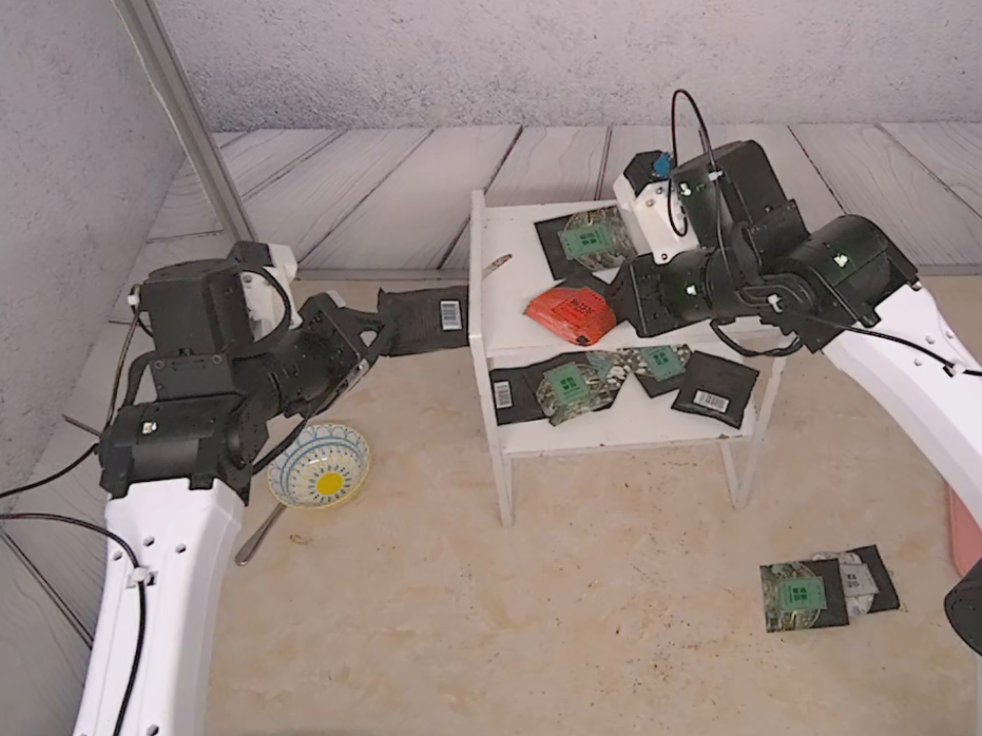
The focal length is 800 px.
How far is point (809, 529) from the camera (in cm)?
96.3
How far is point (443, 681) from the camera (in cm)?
84.9
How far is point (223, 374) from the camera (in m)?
0.53
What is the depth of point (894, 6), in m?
0.96
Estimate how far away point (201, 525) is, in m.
0.46
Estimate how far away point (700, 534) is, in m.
0.96
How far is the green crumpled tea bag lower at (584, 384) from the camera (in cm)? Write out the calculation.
Edge pixels: (537, 402), (630, 365)
True size ≈ 11.4 cm
Apparent size = √((630 − 537)² + (402 − 365)²) = 100 px
Depth = focal length × true size ÷ apparent size = 800 × 11.4 ÷ 100 = 91.2 cm
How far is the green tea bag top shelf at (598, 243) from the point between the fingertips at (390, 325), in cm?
21.8
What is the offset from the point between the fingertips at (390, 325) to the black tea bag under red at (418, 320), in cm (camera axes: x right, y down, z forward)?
2.5, -0.5, 0.2
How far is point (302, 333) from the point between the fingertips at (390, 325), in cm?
10.9
